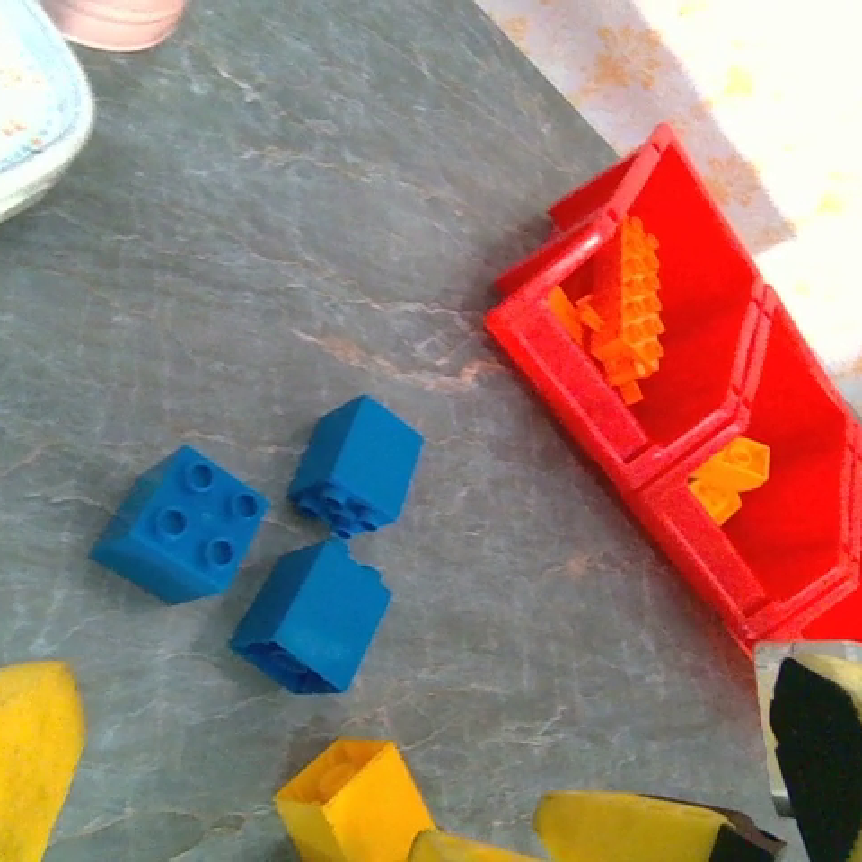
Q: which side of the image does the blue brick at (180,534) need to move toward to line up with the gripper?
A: Right.
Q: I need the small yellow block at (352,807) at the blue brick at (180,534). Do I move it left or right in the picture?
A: Left.
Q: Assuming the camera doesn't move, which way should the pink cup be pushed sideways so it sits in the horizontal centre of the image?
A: Right.
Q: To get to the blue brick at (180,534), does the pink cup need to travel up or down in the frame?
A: Down.
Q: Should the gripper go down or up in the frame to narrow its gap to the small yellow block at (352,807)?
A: Down.
